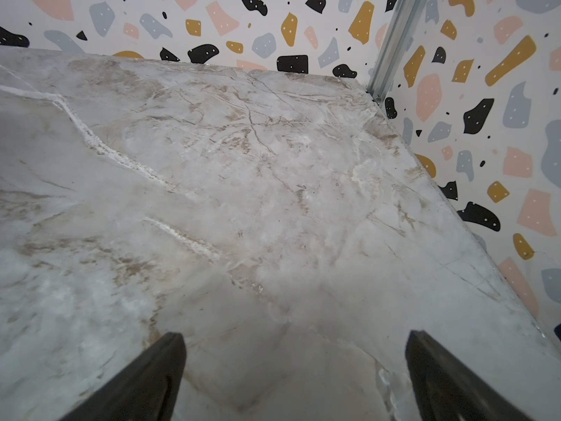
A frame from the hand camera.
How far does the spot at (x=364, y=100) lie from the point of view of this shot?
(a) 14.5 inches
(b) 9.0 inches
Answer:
(a) 14.5 inches
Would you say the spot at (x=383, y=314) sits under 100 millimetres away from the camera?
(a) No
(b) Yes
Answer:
(a) No
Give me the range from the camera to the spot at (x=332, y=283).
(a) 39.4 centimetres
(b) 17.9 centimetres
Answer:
(b) 17.9 centimetres
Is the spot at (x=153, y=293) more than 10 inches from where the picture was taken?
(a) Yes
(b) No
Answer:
(b) No
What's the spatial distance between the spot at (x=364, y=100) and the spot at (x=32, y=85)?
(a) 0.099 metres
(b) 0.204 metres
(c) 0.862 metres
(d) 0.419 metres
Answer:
(d) 0.419 metres
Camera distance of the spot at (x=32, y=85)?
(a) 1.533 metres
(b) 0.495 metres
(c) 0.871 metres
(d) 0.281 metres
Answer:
(d) 0.281 metres
